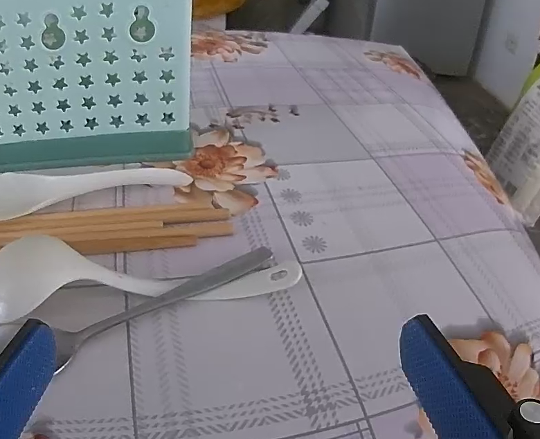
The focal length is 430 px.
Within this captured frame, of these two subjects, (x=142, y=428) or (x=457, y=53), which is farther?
(x=457, y=53)

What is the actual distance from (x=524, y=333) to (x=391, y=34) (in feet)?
5.653

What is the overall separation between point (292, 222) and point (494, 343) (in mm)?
144

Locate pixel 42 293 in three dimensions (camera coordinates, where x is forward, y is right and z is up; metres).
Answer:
(0.178, -0.106, -0.036)

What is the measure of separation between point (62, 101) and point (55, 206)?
0.240ft

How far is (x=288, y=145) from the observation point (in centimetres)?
34.0

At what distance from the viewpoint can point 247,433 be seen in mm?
162

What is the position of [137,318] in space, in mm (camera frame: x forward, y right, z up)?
(199, -65, -49)

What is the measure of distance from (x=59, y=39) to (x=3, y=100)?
6.1cm

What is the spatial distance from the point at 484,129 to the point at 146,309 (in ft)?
5.357

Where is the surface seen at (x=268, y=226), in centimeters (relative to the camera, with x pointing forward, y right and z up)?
(26.3, -0.1, -0.4)

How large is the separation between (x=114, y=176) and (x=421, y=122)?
297 millimetres

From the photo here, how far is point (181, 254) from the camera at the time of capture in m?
0.237

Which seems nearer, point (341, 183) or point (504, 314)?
point (504, 314)

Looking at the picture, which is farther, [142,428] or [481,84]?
[481,84]

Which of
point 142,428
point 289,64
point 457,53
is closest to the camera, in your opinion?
point 142,428

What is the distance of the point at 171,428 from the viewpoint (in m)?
0.158

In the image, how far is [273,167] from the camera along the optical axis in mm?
312

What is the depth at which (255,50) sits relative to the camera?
50.7 cm

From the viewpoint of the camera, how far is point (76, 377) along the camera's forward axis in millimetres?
169

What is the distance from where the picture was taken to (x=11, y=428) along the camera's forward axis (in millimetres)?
72

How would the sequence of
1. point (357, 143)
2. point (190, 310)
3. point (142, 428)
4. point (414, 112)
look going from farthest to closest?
point (414, 112) > point (357, 143) > point (190, 310) > point (142, 428)

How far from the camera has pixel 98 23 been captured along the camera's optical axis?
0.227 metres
